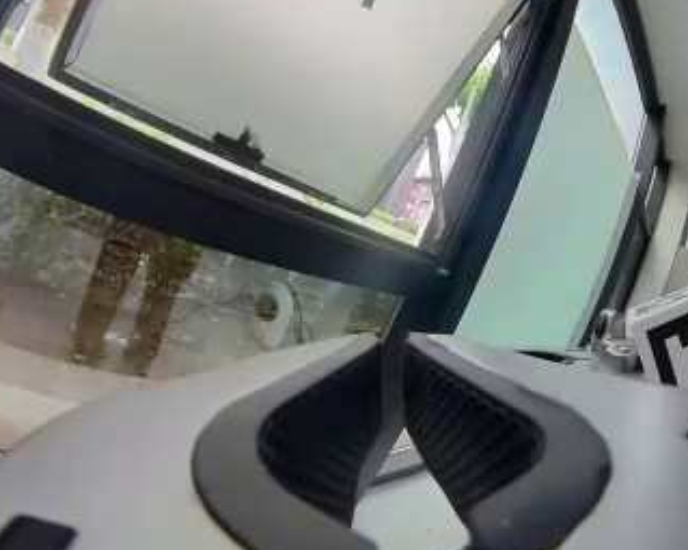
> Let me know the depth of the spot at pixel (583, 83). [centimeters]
about 84.1 centimetres
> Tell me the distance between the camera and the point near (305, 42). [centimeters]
about 56.1 centimetres
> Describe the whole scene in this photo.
A gripper with two dark, ridged fingers points toward a window with thick dark frames. Greenery shows around part of the window, and a pale green panel stands to the right. At the right edge there is a small metallic part beside a white object with a bold black marking.
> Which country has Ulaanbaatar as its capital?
Ulaanbaatar is the capital of Mongolia.
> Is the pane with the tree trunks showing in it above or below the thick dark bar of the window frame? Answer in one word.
Below
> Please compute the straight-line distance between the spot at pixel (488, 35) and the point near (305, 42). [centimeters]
about 49.5 centimetres
